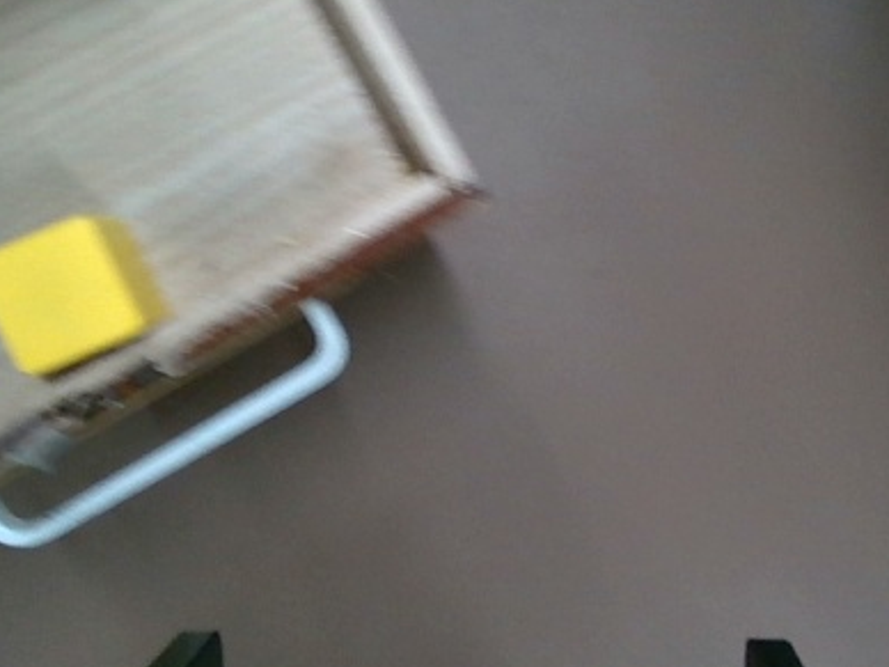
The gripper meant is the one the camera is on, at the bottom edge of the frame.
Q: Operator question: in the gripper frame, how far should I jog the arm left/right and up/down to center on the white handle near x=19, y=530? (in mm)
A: left: 272 millimetres, down: 79 millimetres
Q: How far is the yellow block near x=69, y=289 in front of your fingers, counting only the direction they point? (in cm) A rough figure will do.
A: 17 centimetres
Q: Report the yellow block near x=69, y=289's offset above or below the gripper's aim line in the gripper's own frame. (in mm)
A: up: 58 millimetres
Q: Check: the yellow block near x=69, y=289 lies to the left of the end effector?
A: yep
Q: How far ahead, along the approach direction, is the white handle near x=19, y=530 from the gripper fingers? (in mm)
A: 305 millimetres
